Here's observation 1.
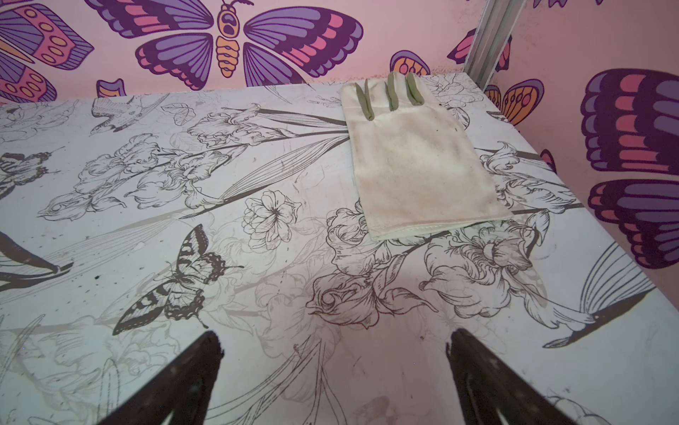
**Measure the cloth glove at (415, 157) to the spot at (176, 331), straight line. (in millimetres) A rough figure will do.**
approx. 255 millimetres

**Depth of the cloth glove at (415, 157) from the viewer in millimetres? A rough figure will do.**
approx. 258 millimetres

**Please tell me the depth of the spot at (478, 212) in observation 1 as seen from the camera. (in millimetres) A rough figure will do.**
approx. 211 millimetres

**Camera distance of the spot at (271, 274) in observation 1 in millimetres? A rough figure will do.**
approx. 192 millimetres

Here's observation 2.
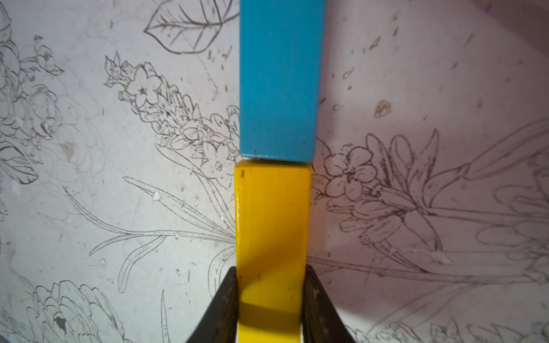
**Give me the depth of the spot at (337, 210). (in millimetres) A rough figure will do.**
approx. 87 millimetres

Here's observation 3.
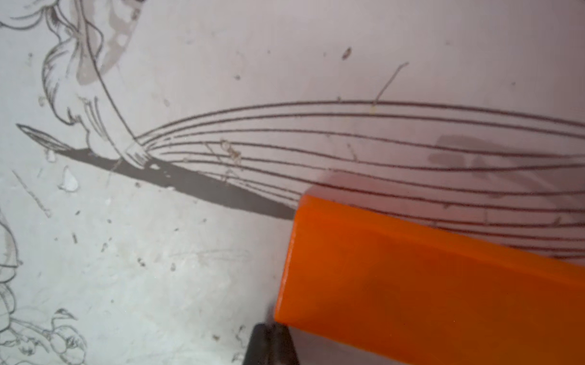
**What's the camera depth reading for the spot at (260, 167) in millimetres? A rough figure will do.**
approx. 92 millimetres

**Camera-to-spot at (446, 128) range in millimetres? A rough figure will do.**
approx. 85 millimetres

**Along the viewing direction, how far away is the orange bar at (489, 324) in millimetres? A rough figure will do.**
approx. 78 millimetres

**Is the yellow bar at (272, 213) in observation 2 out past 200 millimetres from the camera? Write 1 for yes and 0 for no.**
0

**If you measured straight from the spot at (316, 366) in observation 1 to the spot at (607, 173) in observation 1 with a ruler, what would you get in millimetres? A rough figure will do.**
approx. 339 millimetres

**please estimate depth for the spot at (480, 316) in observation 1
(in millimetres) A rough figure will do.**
approx. 170 millimetres

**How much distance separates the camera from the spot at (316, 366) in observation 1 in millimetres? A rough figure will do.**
approx. 155 millimetres

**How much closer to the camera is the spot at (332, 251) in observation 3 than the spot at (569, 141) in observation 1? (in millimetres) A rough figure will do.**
207 millimetres

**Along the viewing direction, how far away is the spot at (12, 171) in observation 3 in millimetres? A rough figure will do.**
approx. 101 millimetres

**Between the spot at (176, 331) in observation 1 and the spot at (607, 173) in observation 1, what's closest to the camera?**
the spot at (176, 331) in observation 1

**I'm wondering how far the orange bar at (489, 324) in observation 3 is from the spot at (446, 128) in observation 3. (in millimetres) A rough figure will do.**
approx. 43 millimetres

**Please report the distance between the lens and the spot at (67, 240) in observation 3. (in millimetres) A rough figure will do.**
approx. 104 millimetres

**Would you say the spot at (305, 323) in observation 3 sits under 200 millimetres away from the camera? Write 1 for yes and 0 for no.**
1

